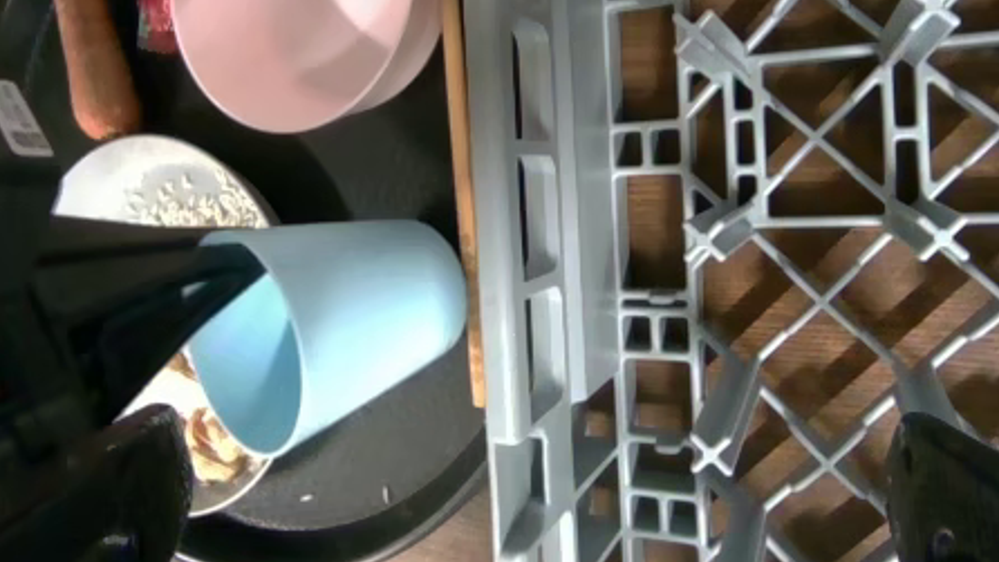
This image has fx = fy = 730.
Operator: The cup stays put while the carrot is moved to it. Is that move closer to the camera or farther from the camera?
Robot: closer
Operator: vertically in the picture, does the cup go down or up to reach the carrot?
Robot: up
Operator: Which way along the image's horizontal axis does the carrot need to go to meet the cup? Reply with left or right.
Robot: right
